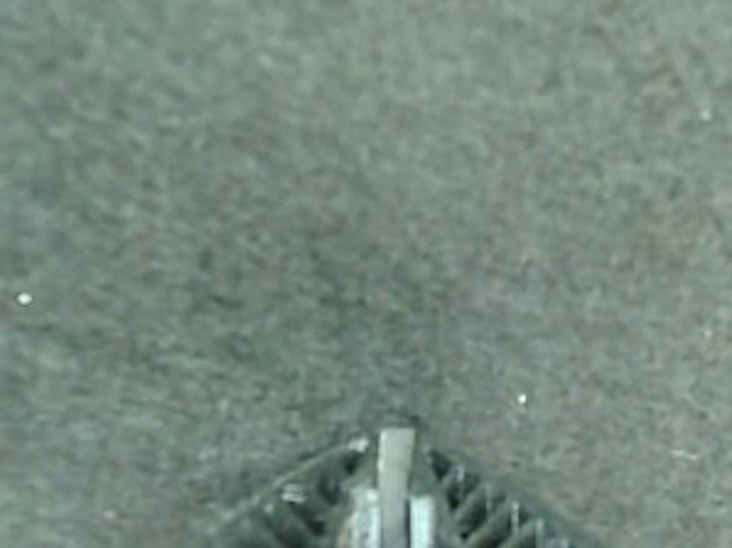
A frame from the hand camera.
> Estimate the camera's range to point 684,480. In millimetres, please. Tell me briefly.
That's 148 millimeters.
> Using depth, how far is point 305,141 from point 219,187? In millimetres, please. Tell me briefly.
About 12 millimeters apart.
> So how far away from us is point 45,153 in this picture? In millimetres, please. Tell me briefly.
I'd estimate 140 millimeters.
> How far back from the lens is point 219,187? In millimetres, please. Tell me briefly.
It's roughly 141 millimeters from the lens.
